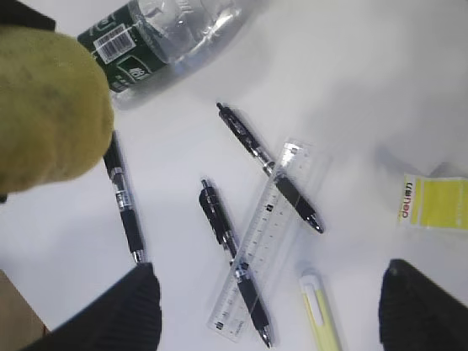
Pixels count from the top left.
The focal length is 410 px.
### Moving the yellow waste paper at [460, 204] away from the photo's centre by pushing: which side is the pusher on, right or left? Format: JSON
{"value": "left"}

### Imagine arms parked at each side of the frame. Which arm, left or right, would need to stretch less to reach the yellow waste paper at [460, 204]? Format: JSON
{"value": "right"}

